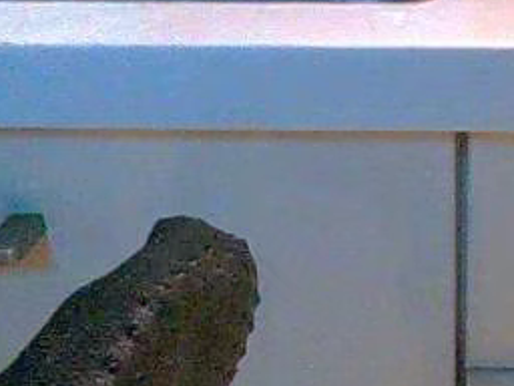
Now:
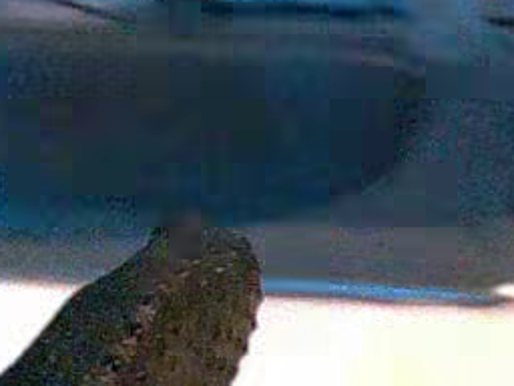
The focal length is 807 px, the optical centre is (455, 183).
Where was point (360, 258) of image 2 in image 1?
out of view
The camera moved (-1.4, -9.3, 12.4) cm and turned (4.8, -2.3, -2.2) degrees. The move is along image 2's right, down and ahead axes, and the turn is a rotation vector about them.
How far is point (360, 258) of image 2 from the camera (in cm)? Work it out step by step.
Same point in image 1: out of view, so can't triangulate
Estimated depth ≈ 29.0 cm
